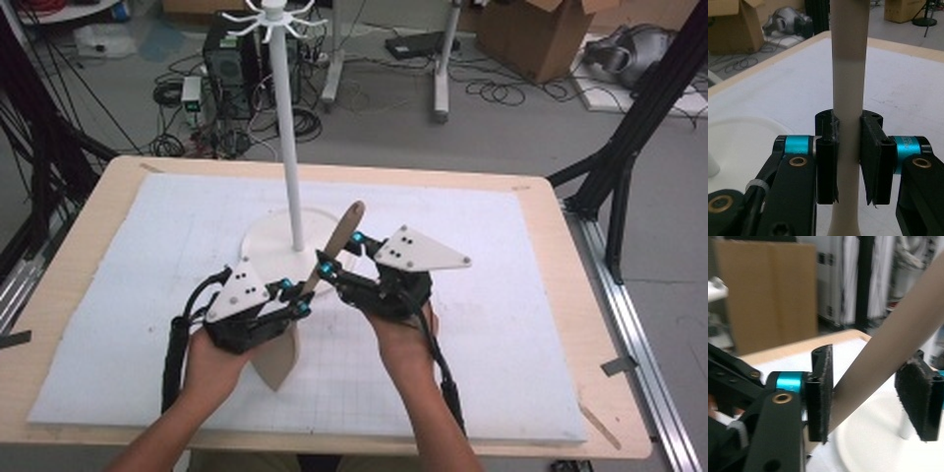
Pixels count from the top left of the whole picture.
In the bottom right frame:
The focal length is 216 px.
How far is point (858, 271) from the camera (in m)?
1.363
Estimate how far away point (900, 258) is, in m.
2.698
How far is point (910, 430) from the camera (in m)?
0.312
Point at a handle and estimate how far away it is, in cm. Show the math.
Position in the image: (910, 325)
Edge pixels: (896, 308), (928, 337)
Apparent span = √((928 − 896)² + (337 − 308)²) = 43 px
True span ≈ 1.6 cm
Distance from the camera = focal length × true span ÷ apparent span = 216 × 1.6 ÷ 43 = 8.0 cm
